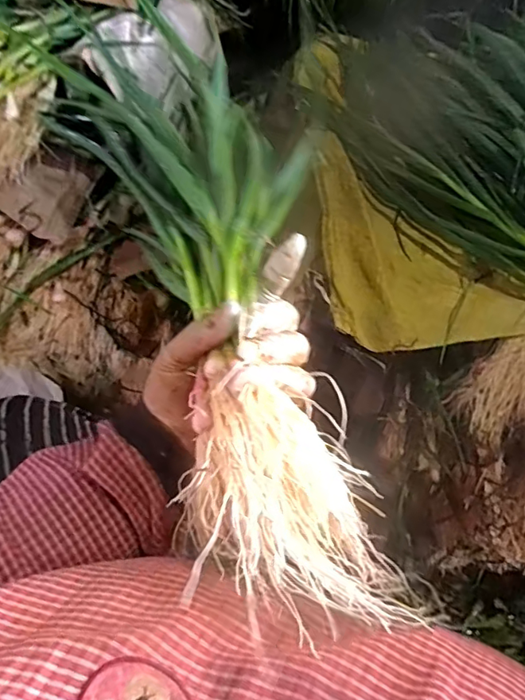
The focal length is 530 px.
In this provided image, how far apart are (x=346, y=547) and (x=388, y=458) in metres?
0.33

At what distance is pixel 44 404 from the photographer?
0.44 metres

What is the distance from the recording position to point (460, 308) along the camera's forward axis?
0.55 m

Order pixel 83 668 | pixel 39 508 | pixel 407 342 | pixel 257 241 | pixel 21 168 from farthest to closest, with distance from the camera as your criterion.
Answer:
pixel 21 168
pixel 407 342
pixel 257 241
pixel 39 508
pixel 83 668

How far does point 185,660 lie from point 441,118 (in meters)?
0.61

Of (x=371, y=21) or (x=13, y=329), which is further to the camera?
(x=371, y=21)

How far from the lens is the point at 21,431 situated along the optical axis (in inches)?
15.84

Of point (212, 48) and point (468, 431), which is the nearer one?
point (468, 431)

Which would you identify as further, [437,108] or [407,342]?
[437,108]

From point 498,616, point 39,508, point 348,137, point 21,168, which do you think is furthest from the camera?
point 498,616

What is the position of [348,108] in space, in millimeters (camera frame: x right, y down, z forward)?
(113, -319, 688)

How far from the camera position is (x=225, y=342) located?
313 mm

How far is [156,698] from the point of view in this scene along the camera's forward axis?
0.747 ft

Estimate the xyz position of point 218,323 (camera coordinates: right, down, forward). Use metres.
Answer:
(-0.026, -0.016, 0.310)

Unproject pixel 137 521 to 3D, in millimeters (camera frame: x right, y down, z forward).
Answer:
(-79, 108, 340)

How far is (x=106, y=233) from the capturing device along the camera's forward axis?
2.311ft

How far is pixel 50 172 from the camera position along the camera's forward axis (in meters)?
0.62

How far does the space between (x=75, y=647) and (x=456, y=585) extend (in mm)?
631

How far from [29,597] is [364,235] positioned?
0.48 meters

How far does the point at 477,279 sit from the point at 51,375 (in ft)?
2.09

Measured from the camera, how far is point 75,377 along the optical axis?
787 mm

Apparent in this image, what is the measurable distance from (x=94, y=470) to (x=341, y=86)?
0.61m

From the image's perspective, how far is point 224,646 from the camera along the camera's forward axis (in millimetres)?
255
